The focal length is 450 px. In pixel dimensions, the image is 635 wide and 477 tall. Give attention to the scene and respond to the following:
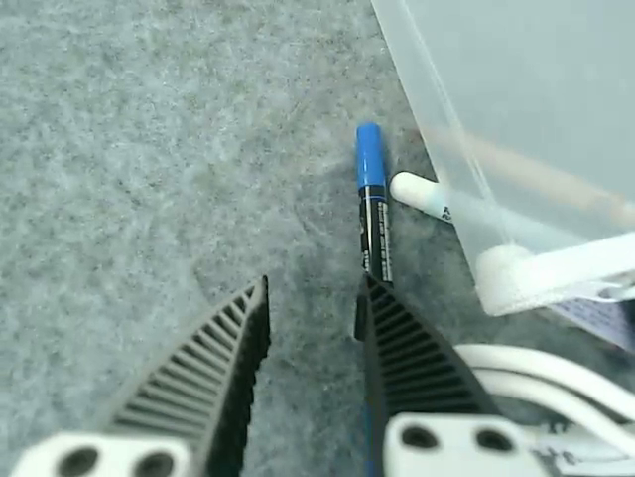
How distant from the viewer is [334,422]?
0.517 feet

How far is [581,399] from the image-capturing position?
0.130m

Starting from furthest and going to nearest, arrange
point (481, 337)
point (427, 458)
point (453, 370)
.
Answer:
point (481, 337)
point (453, 370)
point (427, 458)

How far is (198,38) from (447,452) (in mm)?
196

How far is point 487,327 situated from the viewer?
16.5cm

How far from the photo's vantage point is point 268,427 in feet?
0.516

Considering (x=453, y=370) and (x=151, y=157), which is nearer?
(x=453, y=370)

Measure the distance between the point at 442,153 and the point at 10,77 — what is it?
191 mm

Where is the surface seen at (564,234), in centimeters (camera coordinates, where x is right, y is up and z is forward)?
(8.9, 0.3, 16.1)

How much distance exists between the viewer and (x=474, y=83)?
185mm

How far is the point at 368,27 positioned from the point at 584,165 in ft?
0.356

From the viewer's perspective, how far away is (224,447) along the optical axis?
0.284 ft

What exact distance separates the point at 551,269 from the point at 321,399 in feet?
0.285

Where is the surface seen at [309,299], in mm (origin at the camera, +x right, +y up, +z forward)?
(-3, -22, 169)

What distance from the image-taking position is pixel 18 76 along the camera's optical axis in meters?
0.200

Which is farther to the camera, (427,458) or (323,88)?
(323,88)

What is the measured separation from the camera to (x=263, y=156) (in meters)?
0.185
